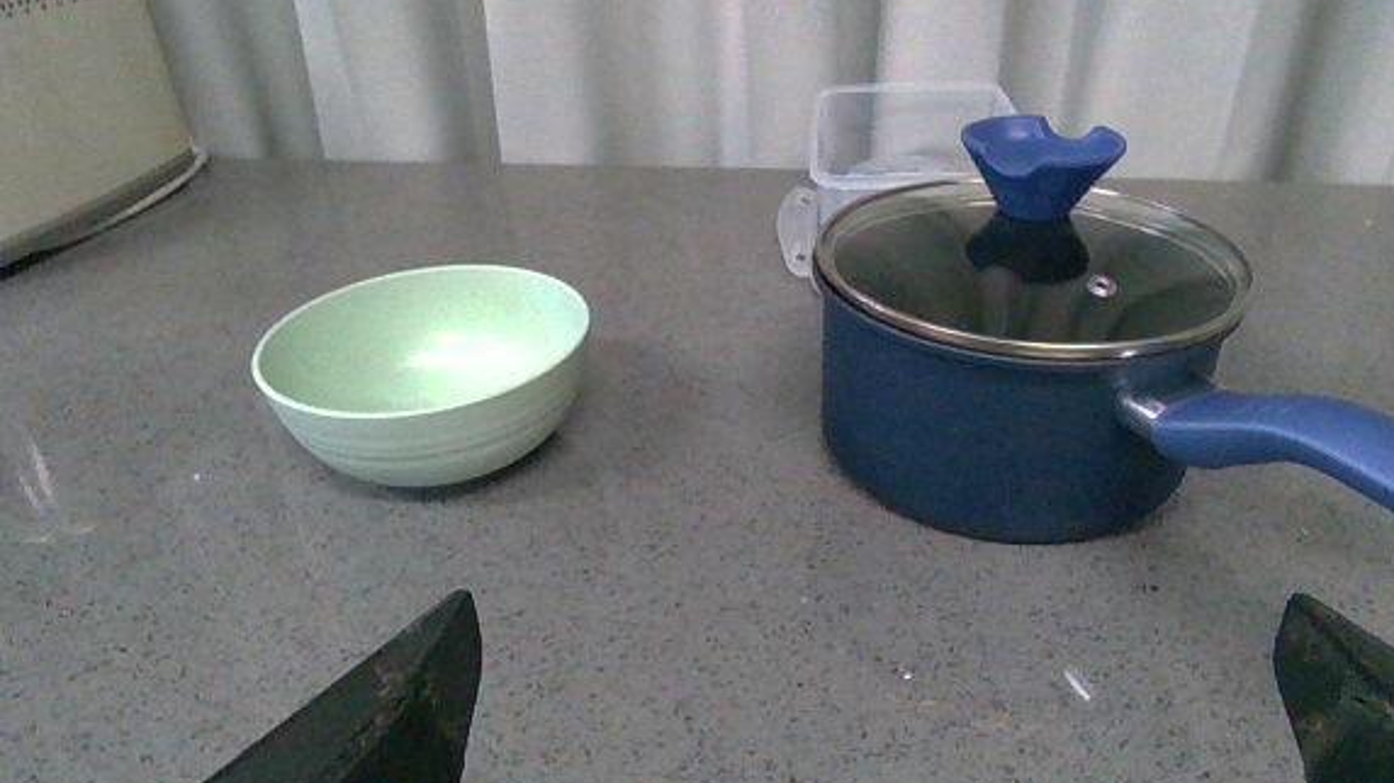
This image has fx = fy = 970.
How broad is the green bowl in mm? Tell me briefly.
=> Approximately 126 mm.
How far is the green bowl from me, looking through this camera in mm? Tell me briefly.
=> Somewhere near 456 mm.
